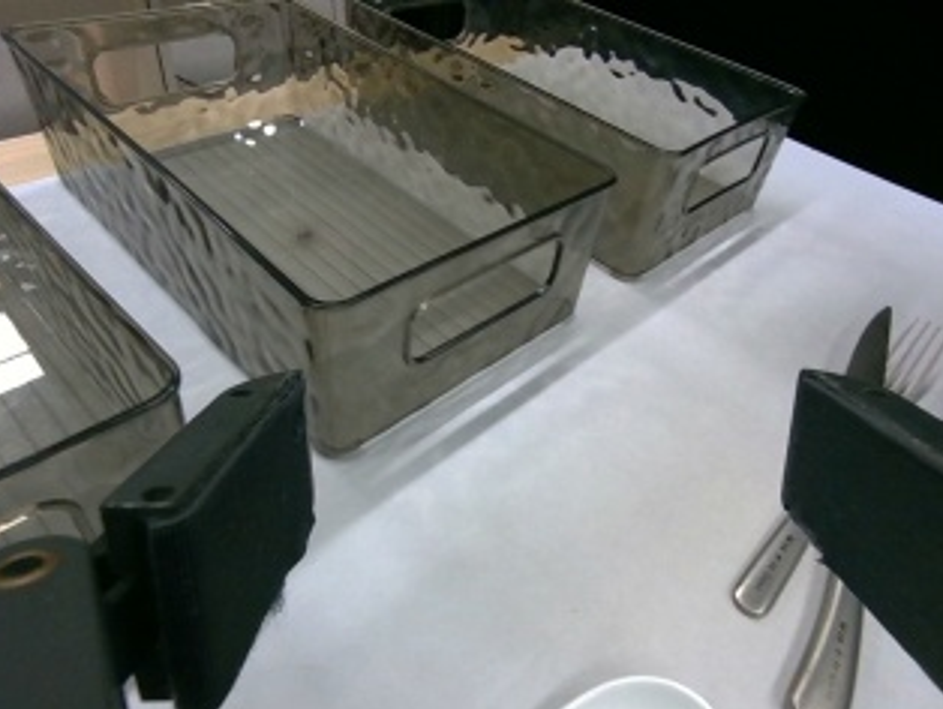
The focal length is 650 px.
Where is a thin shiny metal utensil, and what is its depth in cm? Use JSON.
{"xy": [920, 343], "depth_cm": 35.0}
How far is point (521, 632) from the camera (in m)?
0.208
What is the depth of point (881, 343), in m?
0.320
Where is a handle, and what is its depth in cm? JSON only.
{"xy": [824, 653], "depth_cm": 21.3}
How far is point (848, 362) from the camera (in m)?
0.330
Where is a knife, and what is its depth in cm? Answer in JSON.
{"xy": [767, 578], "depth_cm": 23.3}
